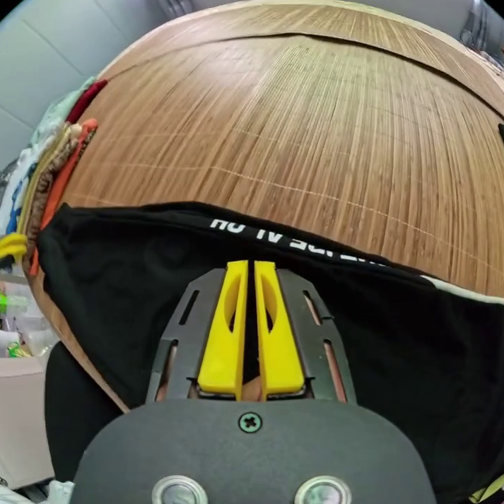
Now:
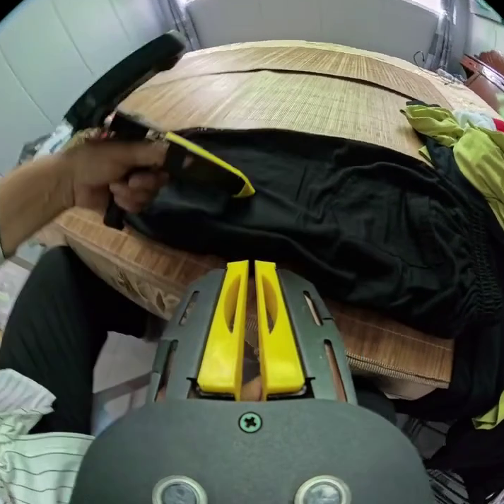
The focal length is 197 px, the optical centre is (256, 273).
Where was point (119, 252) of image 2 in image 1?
hidden
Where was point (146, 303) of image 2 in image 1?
hidden
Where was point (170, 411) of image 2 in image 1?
on the gripper
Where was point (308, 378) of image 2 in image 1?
on the gripper
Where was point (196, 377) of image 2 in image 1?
on the gripper
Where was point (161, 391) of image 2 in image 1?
on the gripper
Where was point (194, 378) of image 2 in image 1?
on the gripper
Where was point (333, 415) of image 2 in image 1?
on the gripper
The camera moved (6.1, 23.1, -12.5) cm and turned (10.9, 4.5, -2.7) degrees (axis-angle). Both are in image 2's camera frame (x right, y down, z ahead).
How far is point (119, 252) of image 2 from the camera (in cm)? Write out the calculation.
Match in image 1: hidden, so can't triangulate
Depth by eye ≈ 25.7 cm
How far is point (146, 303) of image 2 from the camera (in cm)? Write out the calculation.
Match in image 1: hidden, so can't triangulate
Depth by eye ≈ 29.5 cm
